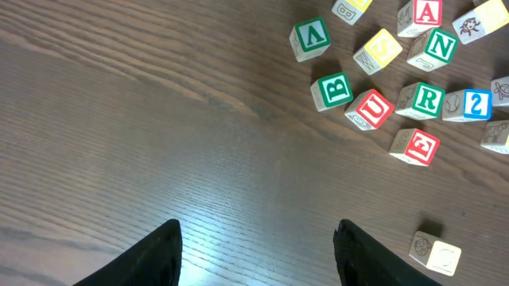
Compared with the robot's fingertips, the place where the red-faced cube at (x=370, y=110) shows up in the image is higher.
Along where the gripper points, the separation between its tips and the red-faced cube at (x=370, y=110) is 17.6 centimeters.
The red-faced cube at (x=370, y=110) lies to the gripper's right.
